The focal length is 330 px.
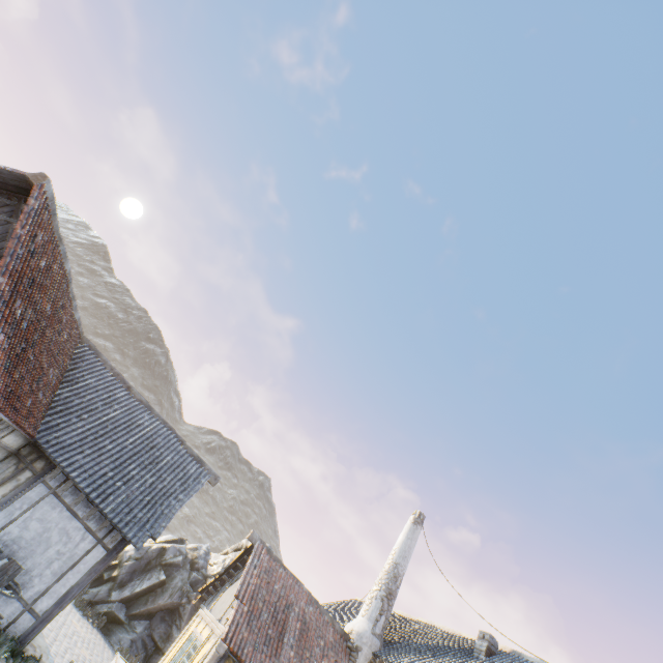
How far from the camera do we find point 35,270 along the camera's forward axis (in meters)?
7.29

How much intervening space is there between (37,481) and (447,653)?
1574 centimetres

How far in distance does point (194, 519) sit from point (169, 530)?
14.2 meters

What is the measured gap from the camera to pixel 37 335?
7945 mm

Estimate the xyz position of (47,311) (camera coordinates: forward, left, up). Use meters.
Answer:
(8.38, 7.18, 0.51)

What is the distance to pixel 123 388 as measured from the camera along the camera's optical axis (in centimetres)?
1268

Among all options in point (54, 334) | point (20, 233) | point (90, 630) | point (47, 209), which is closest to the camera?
point (20, 233)

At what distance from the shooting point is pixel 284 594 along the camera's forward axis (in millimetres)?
12617

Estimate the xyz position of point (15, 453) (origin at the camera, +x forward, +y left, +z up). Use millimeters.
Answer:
(9367, 8943, -3440)

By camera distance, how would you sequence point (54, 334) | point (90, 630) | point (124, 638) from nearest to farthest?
point (54, 334) → point (90, 630) → point (124, 638)

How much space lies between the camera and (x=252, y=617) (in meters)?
11.0

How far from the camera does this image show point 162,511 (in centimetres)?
1041

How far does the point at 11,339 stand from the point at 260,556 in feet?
37.3

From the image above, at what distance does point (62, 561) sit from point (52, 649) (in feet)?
10.6

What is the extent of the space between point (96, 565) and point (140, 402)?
207 inches

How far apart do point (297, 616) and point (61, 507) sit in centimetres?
903

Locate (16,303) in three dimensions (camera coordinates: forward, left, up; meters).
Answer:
(6.42, 6.11, 0.55)

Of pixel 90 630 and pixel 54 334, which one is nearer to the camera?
pixel 54 334

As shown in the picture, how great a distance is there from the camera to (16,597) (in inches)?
303

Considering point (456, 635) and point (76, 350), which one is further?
point (456, 635)

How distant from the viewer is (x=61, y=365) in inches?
421

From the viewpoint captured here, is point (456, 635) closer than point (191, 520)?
Yes

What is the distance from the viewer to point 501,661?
12.1m
